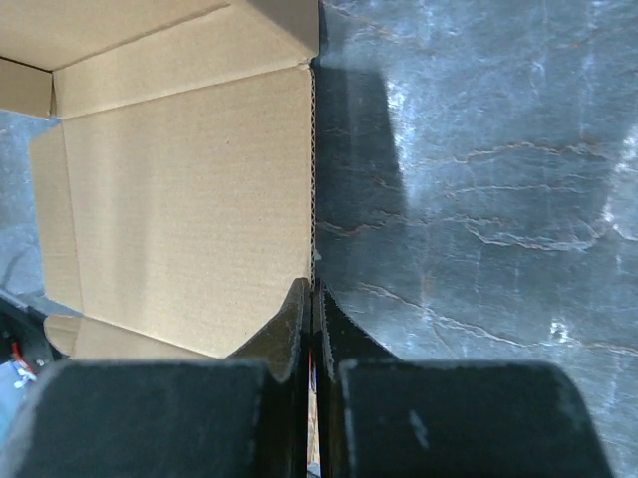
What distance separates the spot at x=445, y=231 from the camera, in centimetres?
Roughly 14.7 centimetres.
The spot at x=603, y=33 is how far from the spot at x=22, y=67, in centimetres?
They're about 29.1 centimetres apart.
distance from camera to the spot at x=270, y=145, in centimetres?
The spot at x=270, y=145 sits about 16.5 centimetres away.
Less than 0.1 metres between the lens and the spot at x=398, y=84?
no
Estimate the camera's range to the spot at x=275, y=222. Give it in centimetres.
Roughly 17.1 centimetres from the viewpoint.
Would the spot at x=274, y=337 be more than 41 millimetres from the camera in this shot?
yes
